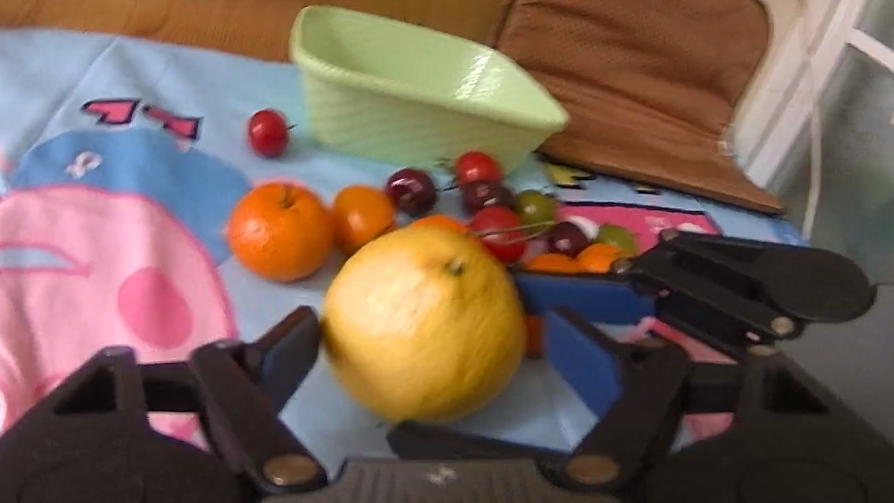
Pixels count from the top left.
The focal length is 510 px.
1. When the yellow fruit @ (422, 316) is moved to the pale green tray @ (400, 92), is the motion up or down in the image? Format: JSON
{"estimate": "up"}
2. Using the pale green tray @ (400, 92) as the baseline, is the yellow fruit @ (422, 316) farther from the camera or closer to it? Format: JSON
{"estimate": "closer"}
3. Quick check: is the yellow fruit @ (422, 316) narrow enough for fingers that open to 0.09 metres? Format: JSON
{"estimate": true}
